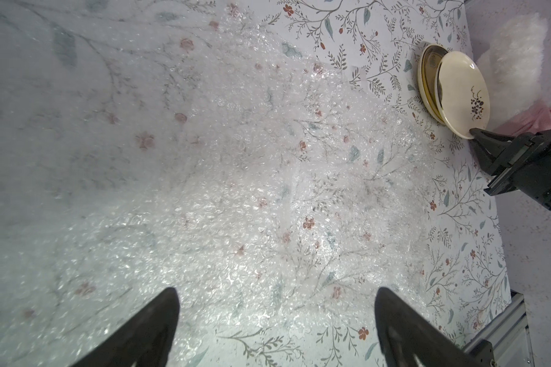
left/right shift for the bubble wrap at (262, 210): Left 2 centimeters
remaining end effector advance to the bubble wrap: 13 centimeters
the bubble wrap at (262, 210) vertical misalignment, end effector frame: Down 4 centimeters
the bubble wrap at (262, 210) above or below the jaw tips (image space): Above
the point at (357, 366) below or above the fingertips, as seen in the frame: Below
